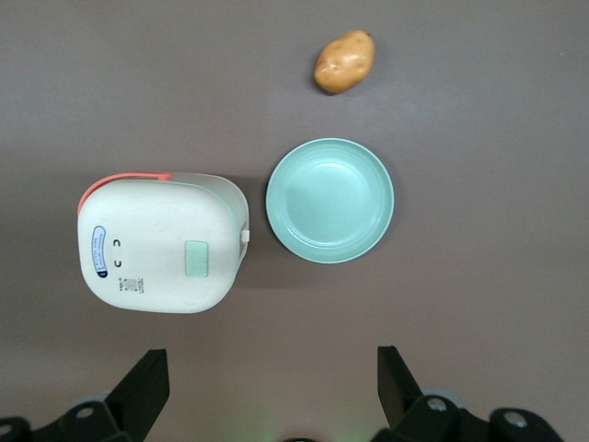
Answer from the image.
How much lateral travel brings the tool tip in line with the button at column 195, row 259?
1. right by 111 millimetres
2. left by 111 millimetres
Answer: 2
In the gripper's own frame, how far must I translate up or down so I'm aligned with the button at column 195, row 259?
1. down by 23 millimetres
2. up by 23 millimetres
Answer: 1
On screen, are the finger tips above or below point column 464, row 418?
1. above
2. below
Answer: 1
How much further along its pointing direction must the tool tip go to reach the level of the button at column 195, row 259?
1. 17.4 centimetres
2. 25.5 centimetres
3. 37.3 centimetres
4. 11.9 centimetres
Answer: 2
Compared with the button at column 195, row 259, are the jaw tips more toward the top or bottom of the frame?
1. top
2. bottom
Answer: 2
